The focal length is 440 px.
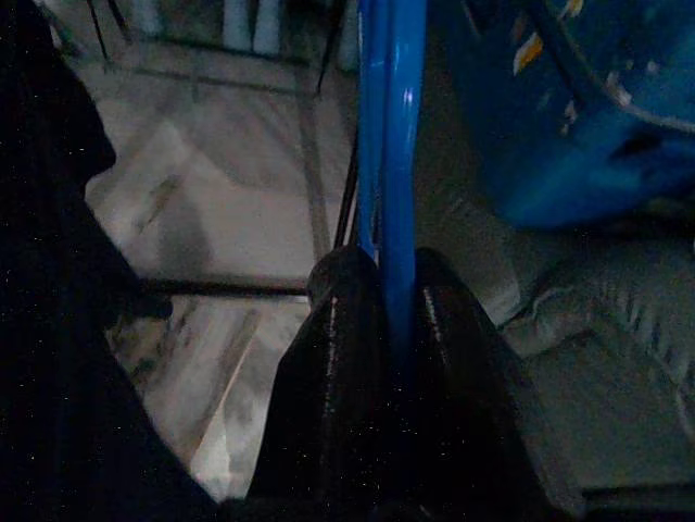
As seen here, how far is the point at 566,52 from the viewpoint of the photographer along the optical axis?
0.403m

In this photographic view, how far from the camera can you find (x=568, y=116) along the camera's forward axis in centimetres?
39.9

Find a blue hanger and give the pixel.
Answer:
(390, 131)

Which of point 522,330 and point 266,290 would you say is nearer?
point 522,330

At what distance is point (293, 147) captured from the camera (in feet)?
3.448

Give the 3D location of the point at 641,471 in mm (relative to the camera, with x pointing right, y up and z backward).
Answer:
(256, -190, -388)

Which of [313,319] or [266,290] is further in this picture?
[266,290]

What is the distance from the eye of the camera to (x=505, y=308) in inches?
20.17

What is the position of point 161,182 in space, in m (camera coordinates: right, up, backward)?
(-0.396, 0.154, -0.920)

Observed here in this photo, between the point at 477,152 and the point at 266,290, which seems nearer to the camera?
the point at 477,152

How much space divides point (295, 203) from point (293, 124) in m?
0.247

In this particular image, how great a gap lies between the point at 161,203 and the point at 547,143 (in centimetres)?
74.4

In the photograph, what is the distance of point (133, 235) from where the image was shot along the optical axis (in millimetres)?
850

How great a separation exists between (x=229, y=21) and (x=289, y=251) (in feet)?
2.163

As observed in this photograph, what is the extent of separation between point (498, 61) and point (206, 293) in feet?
2.013

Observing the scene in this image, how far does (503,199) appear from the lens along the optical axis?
503 millimetres

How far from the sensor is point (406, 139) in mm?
69

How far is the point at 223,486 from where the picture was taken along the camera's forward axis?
0.670 metres
